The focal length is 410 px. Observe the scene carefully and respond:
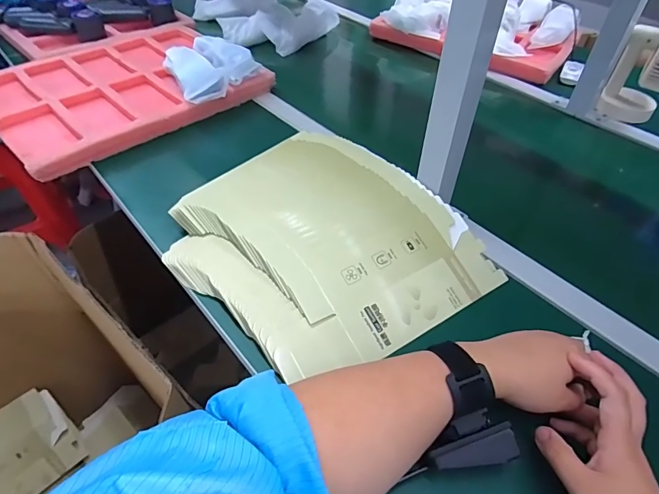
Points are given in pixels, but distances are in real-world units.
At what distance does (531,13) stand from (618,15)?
40.8 centimetres

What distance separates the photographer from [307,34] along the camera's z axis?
3.112 feet

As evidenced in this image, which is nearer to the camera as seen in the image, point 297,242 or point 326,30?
point 297,242

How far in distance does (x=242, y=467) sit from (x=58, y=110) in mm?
662

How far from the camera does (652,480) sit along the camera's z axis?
0.934 feet

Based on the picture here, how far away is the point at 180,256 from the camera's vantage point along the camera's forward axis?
465 millimetres

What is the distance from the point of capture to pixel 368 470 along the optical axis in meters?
0.291

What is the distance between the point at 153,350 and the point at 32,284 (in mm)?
285

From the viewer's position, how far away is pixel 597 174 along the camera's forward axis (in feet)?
2.695

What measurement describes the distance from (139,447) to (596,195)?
912 millimetres

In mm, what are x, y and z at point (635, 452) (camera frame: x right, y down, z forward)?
(222, 149, 293)

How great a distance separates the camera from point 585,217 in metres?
0.869

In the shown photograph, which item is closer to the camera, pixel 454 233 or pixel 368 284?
pixel 368 284

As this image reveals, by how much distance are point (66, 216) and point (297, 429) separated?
1520 mm

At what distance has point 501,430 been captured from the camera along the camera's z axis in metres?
0.325

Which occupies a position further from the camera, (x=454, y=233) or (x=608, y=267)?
(x=608, y=267)

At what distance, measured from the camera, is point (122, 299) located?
3.109ft

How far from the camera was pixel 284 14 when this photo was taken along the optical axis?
971mm

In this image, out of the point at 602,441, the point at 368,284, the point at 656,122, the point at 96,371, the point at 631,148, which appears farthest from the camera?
the point at 656,122

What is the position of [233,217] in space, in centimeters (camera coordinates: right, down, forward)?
(-10.8, -3.3, 47.5)

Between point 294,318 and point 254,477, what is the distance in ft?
0.579

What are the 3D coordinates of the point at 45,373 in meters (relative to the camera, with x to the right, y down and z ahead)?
(-0.620, 0.276, 0.935)

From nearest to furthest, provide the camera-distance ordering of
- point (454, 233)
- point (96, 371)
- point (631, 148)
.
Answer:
point (454, 233)
point (631, 148)
point (96, 371)
